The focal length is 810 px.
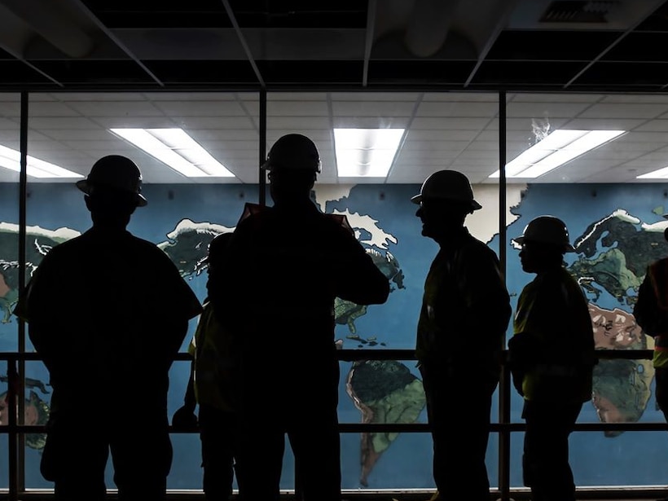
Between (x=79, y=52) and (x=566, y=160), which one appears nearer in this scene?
(x=79, y=52)

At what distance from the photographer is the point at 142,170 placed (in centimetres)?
818

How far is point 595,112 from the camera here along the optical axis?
20.9ft

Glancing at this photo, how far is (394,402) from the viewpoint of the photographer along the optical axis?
7536mm

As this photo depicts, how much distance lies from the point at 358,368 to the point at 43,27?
4227mm

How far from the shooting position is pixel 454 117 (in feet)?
20.9

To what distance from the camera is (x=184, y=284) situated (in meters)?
2.97

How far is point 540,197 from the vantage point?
274 inches

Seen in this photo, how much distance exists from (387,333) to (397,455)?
3.88ft

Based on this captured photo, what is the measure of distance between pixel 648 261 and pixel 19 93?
16.9ft

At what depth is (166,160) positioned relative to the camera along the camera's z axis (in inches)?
299

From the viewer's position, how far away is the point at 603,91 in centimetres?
593

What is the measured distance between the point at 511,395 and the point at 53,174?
4.99 metres

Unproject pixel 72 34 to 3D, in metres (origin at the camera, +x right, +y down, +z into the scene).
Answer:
(-1.63, -1.32, 5.31)

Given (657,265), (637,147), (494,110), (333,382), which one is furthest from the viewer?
(637,147)

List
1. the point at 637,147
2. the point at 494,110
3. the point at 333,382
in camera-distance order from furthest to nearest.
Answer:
the point at 637,147 → the point at 494,110 → the point at 333,382

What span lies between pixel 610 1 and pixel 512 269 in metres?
3.07

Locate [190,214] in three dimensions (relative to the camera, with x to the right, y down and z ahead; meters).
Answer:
(-1.16, -0.28, 6.72)

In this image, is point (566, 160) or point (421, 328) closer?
point (421, 328)

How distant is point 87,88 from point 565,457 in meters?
4.05

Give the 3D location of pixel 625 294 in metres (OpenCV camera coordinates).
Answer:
(2.47, 0.38, 6.87)

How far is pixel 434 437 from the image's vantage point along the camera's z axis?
3.61m

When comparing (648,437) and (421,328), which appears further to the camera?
(648,437)
